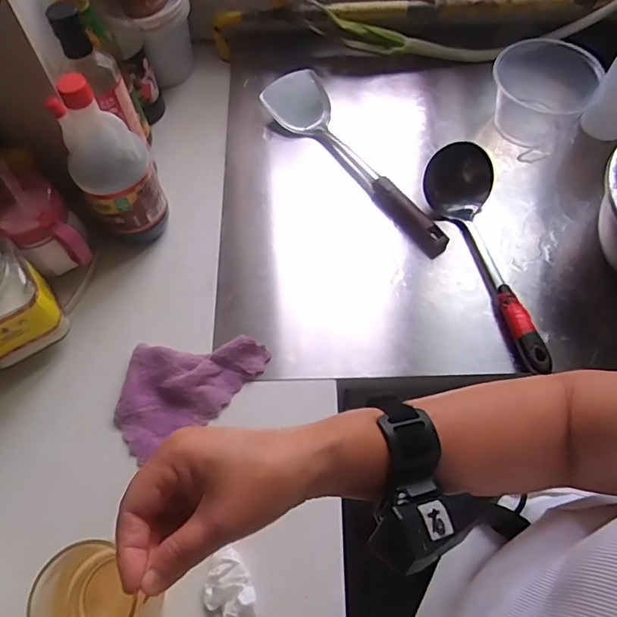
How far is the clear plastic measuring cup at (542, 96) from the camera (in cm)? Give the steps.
Endpoints: (548, 38), (548, 153)
Real size ≈ 16.3 cm
Apparent size = 153 − 38 = 115 px
Focal length ≈ 510 px
Depth = focal length × real size / apparent size = 510 × 16.3 / 115 = 72.3 cm
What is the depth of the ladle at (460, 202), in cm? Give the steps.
Endpoints: (461, 141), (533, 374)
Real size ≈ 29.5 cm
Apparent size = √((533 − 461)² + (374 − 141)²) = 244 px
Depth = focal length × real size / apparent size = 510 × 29.5 / 244 = 61.7 cm
